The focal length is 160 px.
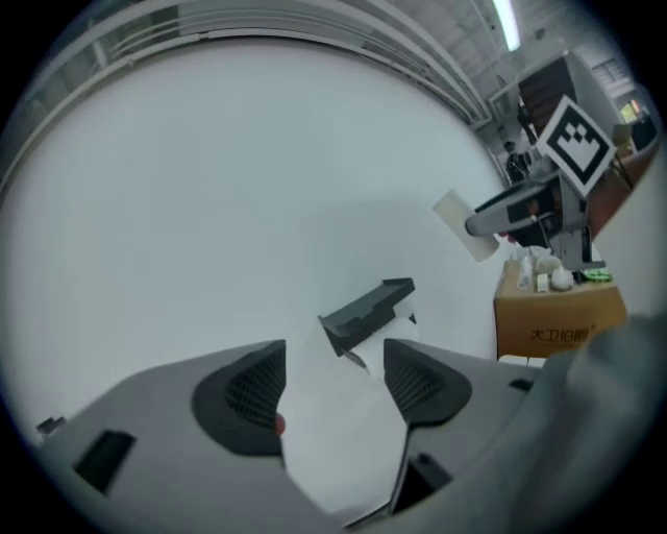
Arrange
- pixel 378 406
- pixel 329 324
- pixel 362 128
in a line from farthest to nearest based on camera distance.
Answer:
pixel 362 128 > pixel 378 406 > pixel 329 324

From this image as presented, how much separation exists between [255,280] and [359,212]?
0.878ft

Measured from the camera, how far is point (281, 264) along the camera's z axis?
27.6cm

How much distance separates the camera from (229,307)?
23.1 centimetres

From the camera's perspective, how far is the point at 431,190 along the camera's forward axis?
52.1cm

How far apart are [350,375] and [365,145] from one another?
0.625 m

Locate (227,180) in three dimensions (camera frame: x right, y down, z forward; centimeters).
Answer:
(-21.3, -16.4, 25.2)

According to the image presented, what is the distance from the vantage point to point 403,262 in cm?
39.5

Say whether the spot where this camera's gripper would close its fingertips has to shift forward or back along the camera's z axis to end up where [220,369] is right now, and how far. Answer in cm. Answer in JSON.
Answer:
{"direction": "back", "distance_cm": 6.7}

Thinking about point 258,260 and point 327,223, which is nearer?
point 258,260

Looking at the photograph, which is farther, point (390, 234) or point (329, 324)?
point (390, 234)

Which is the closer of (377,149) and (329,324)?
(329,324)

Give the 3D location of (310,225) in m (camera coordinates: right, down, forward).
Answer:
(-0.052, -0.077, 0.307)

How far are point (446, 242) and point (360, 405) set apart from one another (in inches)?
22.76

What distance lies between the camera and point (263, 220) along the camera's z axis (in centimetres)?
27.2

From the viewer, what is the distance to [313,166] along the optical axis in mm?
330

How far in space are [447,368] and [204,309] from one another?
0.315m

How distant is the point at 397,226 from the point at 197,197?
46.5 centimetres

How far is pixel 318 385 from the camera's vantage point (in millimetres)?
270

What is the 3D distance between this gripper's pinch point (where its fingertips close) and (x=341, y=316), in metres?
0.155

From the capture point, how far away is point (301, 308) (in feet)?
0.917

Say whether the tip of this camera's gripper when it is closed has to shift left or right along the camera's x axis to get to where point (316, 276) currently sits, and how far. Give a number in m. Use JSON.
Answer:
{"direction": "left", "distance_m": 0.045}

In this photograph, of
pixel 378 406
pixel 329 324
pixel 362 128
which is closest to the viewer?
pixel 329 324

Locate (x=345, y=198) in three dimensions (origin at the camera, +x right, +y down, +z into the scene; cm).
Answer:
(2.3, -15.3, 35.0)

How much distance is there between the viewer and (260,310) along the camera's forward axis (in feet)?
0.822

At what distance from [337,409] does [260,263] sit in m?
0.353

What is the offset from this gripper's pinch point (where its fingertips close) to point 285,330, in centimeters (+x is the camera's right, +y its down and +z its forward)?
(-9.9, 6.6, 15.3)
